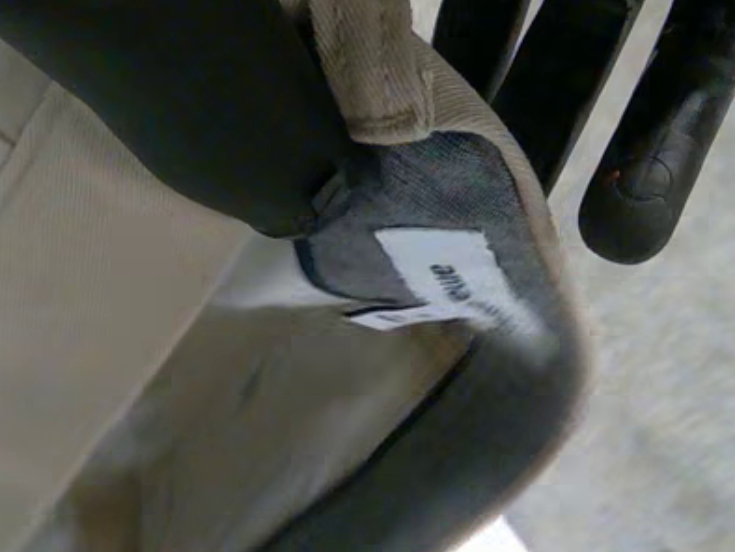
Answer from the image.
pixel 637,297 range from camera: 64.0 cm
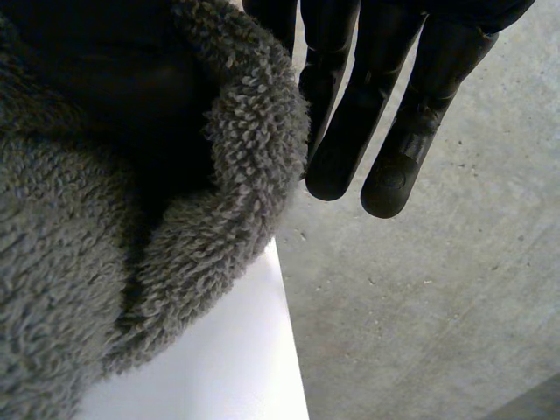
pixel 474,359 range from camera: 76.9 cm
